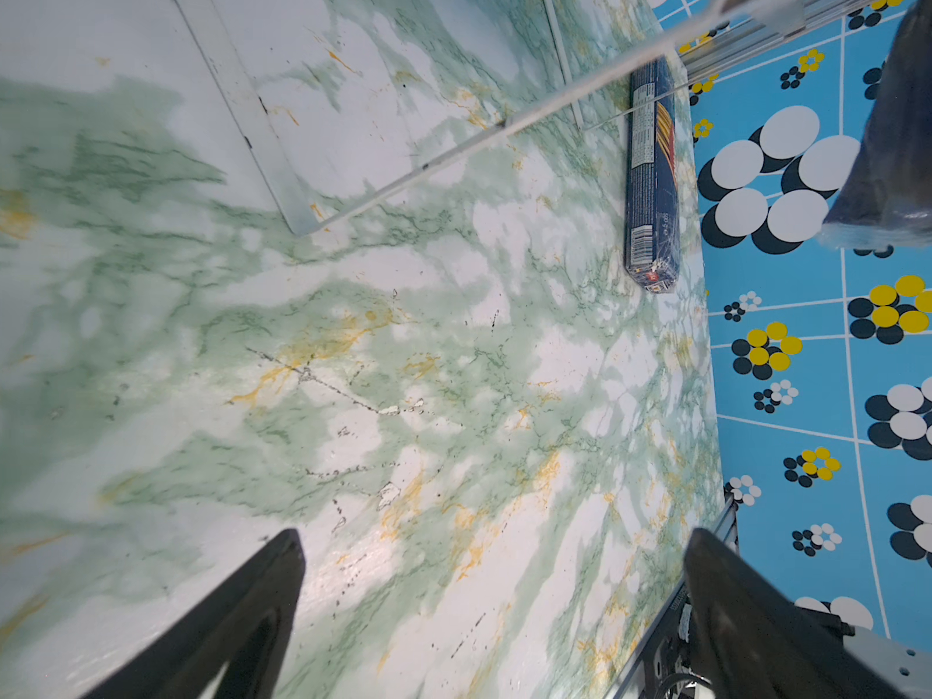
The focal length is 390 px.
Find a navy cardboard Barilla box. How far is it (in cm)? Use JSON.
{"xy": [652, 243], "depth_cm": 39.2}
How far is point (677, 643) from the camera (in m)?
0.40
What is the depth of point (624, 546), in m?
0.36
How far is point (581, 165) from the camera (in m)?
0.35
